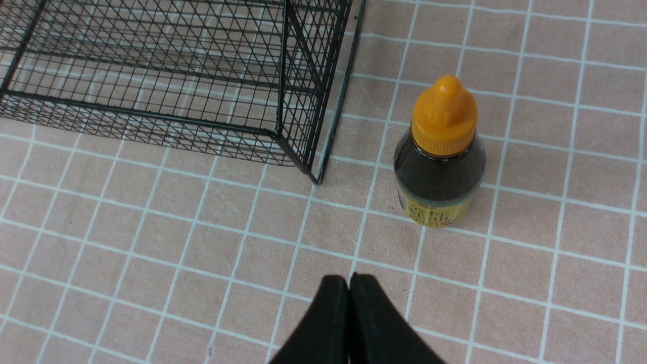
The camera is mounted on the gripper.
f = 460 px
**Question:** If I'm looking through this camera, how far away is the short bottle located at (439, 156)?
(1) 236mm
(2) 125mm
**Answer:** 1

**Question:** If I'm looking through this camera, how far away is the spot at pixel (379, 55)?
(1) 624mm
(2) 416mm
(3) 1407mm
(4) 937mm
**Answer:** 2

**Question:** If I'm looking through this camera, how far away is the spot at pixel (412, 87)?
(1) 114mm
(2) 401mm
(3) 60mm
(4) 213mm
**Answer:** 2

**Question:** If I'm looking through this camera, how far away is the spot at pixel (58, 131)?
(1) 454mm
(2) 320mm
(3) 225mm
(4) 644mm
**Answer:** 1

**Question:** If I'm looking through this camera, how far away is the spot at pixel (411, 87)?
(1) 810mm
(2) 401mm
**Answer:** 2

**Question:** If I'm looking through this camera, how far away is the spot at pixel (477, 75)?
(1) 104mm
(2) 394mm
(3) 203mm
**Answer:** 2

